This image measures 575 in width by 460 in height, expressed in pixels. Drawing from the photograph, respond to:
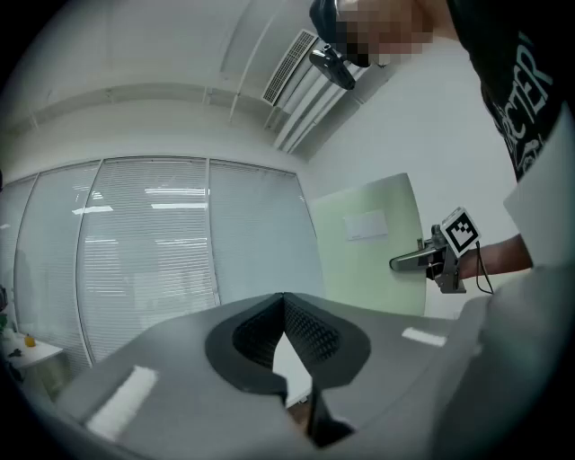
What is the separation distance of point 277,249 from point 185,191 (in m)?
0.947

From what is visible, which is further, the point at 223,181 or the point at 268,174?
the point at 268,174

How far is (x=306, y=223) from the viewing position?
1.577 m

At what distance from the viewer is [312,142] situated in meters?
2.101

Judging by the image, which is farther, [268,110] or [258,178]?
[268,110]

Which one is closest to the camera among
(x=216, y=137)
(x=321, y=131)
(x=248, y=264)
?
(x=248, y=264)

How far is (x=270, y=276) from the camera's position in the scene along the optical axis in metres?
1.095

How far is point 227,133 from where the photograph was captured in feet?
4.849

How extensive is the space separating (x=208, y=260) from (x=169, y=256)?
0.280 metres

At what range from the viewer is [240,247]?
1055mm

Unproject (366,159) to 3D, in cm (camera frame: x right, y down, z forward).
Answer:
(94.3, -84.9, 138.4)

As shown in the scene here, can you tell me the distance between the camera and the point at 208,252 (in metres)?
0.896

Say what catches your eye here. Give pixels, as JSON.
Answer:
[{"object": "board", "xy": [373, 247]}]

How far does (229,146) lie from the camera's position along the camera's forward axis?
55.58 inches

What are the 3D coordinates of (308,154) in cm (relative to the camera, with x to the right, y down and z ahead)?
(36.4, -130.9, 213.5)

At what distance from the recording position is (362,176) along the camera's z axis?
4.644ft

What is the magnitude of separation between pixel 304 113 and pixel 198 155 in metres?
1.517

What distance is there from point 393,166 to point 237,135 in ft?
6.379
